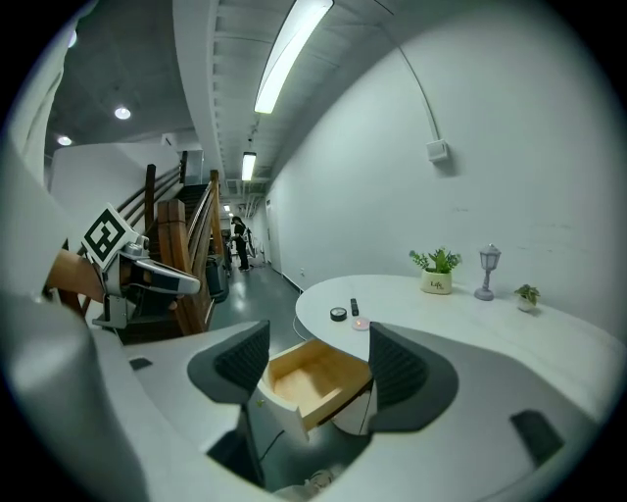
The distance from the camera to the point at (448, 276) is 44 cm.
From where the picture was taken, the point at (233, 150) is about 226 cm away.
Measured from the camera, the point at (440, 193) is 53 cm away.
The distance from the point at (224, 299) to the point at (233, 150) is 273 cm.
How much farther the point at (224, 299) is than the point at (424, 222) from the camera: 158 cm.
